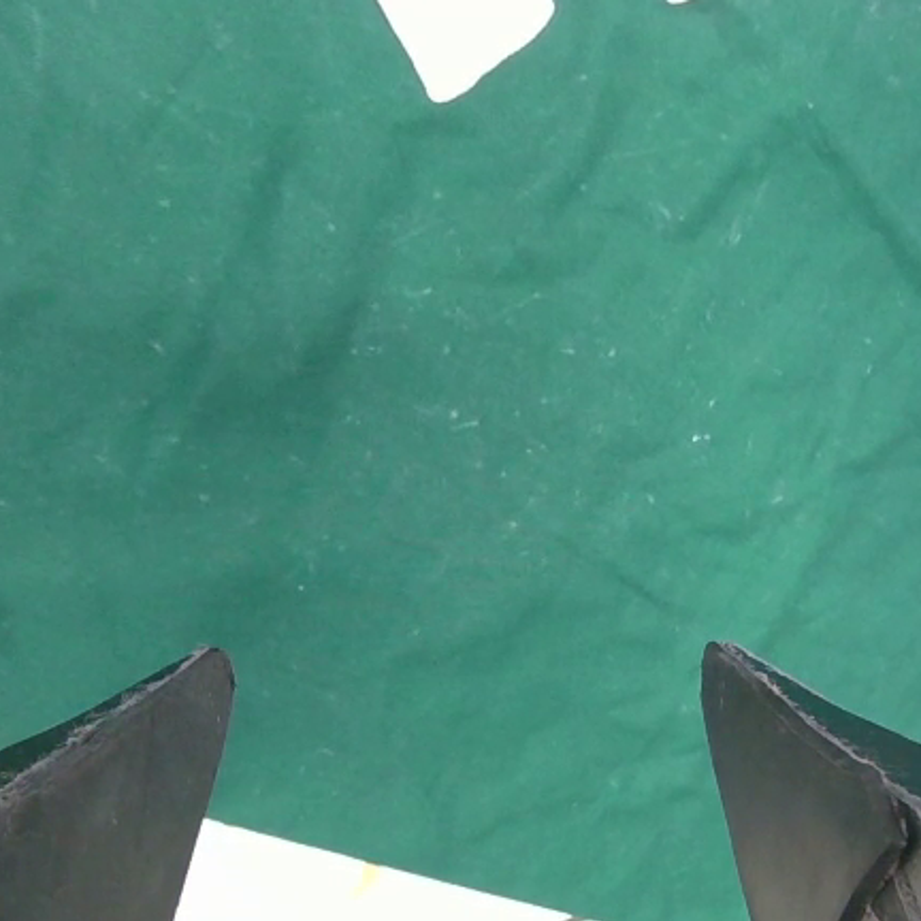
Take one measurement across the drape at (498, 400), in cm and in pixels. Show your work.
Physical span: about 28.2 cm
Edges: (498, 67), (498, 892)
Apparent span = 892 - 67 = 825 px
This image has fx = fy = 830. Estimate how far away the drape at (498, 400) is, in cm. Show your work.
Depth = focal length * physical span / apparent span = 830 * 28.2 / 825 = 28.4 cm
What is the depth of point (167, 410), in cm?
21.7
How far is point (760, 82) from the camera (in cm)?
27.5
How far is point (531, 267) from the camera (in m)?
0.255
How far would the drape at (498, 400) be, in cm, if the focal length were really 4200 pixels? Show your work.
Depth = focal length * physical span / apparent span = 4200 * 28.2 / 825 = 143.6 cm
